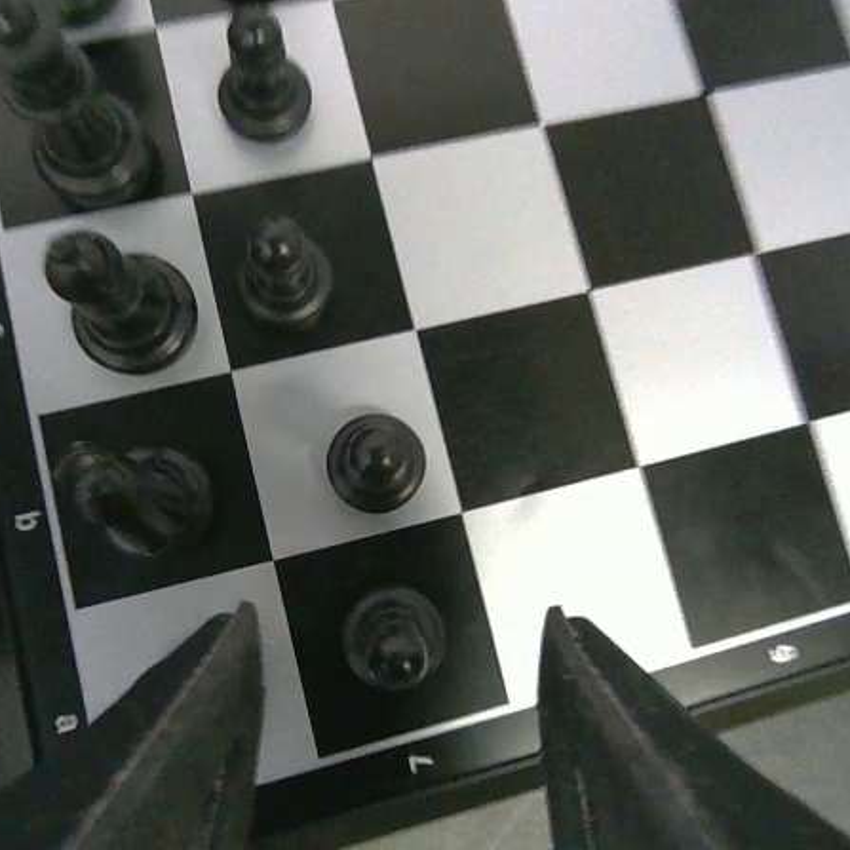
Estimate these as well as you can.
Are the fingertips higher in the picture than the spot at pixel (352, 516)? no
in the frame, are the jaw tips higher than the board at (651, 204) no
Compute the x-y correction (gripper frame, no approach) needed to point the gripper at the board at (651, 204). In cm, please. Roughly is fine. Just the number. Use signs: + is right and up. (4, 4)
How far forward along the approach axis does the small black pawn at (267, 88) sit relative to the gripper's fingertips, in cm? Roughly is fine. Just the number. 6
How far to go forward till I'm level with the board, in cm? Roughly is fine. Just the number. 6
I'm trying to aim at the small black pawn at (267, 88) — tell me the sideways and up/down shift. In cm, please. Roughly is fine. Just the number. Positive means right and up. (-2, 6)
